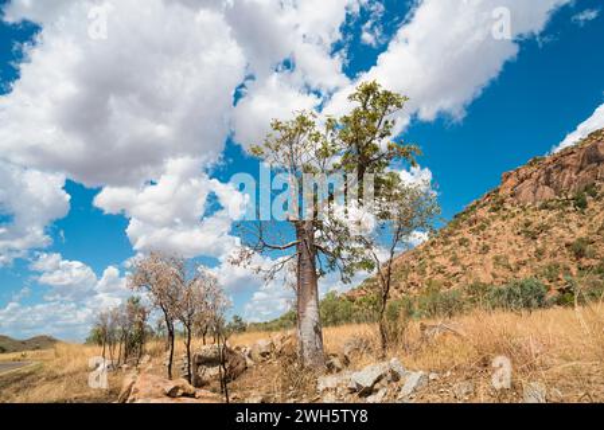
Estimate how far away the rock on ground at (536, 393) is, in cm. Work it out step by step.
Edges: (522, 392), (546, 392)
Actual span ~ 26.0 cm
Span in the image = 546 - 522 = 24 px
Focal length ~ 380 px
Depth = focal length * actual span / span in the image = 380 * 26.0 / 24 = 411.7 cm
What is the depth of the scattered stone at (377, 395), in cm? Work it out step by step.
Edges: (366, 402), (387, 388)
Actual span ~ 37.2 cm
Span in the image = sqrt((387 - 366)**2 + (402 - 388)**2) = 25 px
Depth = focal length * actual span / span in the image = 380 * 37.2 / 25 = 565.4 cm
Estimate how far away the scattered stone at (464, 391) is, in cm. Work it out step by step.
Edges: (452, 389), (473, 389)
Actual span ~ 27.1 cm
Span in the image = 473 - 452 = 21 px
Depth = focal length * actual span / span in the image = 380 * 27.1 / 21 = 490.4 cm
